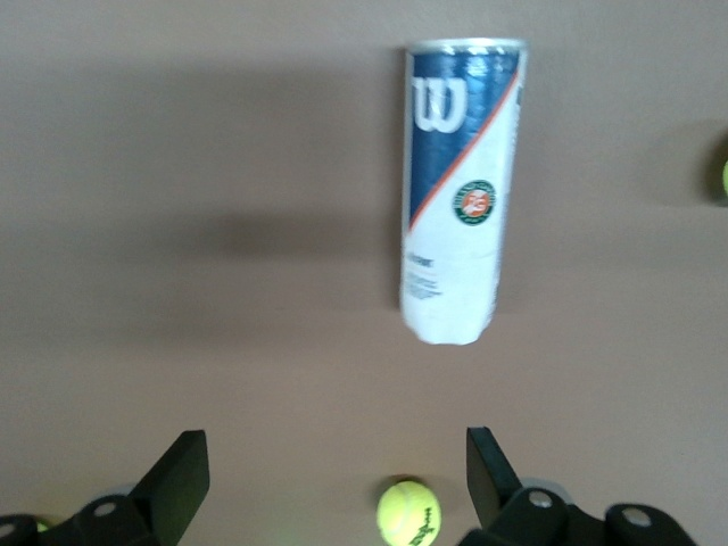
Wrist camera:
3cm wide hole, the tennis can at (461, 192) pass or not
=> No
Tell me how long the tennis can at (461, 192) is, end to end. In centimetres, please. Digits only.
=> 20.6
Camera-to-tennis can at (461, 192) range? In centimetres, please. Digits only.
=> 28.0
